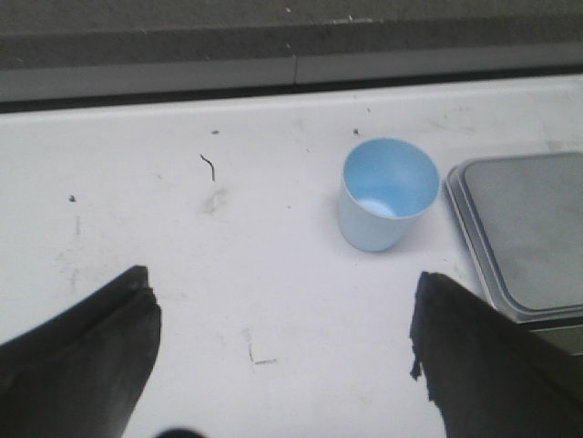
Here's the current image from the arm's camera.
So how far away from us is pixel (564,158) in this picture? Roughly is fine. 41 cm.
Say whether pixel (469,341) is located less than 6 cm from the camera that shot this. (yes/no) No.
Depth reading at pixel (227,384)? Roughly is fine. 33 cm.
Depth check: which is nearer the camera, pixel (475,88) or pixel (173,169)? Pixel (173,169).
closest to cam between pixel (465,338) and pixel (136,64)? Pixel (465,338).
